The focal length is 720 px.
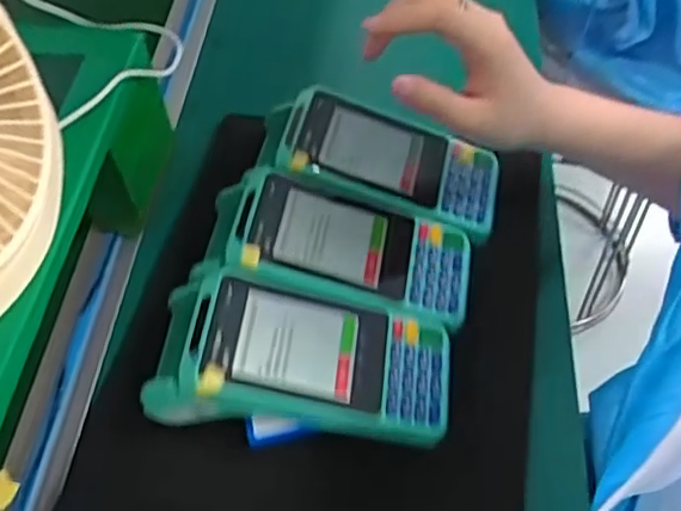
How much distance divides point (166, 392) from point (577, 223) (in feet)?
3.658

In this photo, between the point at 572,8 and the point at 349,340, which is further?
the point at 572,8

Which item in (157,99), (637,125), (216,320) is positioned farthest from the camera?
(157,99)

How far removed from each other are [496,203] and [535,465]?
0.174 metres

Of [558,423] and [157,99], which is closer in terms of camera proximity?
[558,423]

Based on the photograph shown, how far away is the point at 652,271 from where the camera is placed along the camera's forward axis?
1.182 metres

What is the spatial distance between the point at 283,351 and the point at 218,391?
0.041m

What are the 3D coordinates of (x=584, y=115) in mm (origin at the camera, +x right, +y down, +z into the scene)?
(151, -87, 444)

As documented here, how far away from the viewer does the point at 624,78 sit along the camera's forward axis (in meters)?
0.790

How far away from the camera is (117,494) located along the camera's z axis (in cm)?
40.8

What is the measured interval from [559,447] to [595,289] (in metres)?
0.851

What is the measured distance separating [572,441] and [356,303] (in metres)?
0.148

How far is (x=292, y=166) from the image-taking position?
46.6cm

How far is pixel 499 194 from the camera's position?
491 millimetres

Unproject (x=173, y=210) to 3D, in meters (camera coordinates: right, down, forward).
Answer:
(-0.143, -0.039, 0.617)

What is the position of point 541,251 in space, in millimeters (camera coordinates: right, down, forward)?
(135, -3, 482)

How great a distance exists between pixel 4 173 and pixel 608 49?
2.152 ft

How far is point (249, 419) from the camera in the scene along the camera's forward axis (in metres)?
0.402

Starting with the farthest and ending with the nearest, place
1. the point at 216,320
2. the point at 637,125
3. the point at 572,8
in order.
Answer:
1. the point at 572,8
2. the point at 637,125
3. the point at 216,320

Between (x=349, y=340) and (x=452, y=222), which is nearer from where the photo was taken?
(x=349, y=340)

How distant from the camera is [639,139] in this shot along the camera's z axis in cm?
46.0

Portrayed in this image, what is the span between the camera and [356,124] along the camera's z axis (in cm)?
49.7

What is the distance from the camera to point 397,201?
18.57 inches
